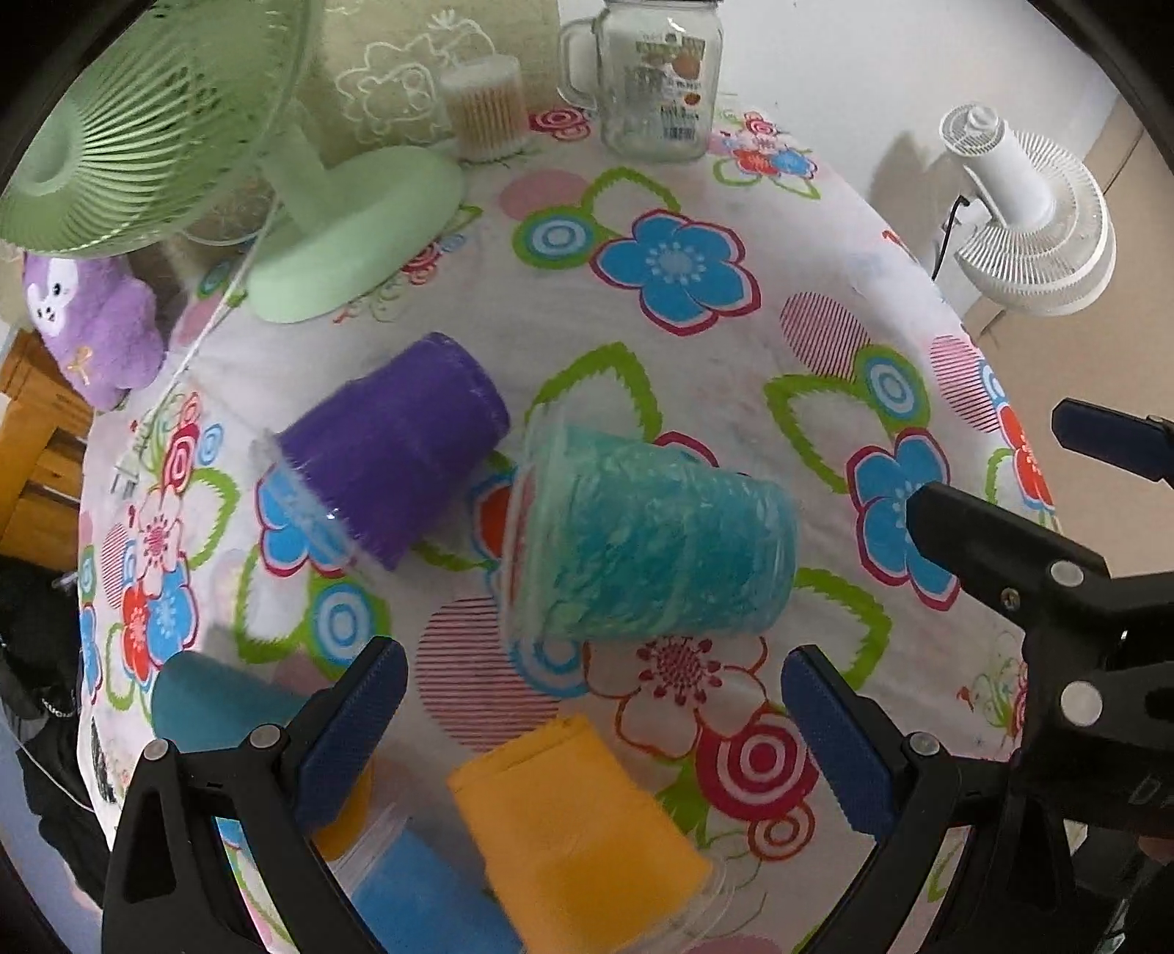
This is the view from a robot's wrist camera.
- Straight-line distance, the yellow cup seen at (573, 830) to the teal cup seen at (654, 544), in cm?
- about 8.2 centimeters
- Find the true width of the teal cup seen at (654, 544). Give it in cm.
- about 5.5 centimeters
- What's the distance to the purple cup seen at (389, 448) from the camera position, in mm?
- about 131 millimeters
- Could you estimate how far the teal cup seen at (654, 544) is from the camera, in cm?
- about 11.3 centimeters
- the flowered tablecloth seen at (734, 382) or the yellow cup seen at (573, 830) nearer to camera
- the yellow cup
